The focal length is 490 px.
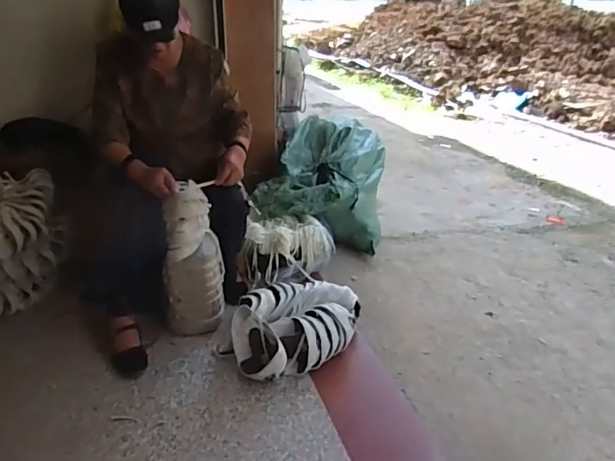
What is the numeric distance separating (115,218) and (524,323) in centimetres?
149.7

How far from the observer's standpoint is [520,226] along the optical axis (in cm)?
271.4

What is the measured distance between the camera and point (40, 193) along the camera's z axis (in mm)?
1656

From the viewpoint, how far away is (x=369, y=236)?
6.700 feet

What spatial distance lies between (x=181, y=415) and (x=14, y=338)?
69.5 cm

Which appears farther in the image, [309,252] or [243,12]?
[243,12]

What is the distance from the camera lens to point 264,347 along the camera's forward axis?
4.374 ft

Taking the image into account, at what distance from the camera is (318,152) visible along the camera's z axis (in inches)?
89.52

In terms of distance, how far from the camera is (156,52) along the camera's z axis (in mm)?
1520

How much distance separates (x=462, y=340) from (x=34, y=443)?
1.277 metres

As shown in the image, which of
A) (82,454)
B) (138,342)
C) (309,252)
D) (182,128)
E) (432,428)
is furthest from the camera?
(309,252)

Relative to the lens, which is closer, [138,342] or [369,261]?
[138,342]

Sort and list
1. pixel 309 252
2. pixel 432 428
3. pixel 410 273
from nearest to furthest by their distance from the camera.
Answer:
pixel 432 428 → pixel 309 252 → pixel 410 273

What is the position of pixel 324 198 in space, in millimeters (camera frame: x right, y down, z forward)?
(67, -127, 1966)

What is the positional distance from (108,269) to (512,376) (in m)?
1.342

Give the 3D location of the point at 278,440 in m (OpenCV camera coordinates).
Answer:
(-0.070, 0.509, 1.187)

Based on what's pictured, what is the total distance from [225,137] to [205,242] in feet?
1.261

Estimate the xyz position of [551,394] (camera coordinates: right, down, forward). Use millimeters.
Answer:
(726, 487, 1458)

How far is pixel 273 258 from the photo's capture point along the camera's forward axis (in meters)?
1.748

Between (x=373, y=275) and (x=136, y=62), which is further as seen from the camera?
(x=373, y=275)

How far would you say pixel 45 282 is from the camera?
5.479 feet

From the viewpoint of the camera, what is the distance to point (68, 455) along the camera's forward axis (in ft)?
3.722

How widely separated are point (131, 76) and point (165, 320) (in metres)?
0.761
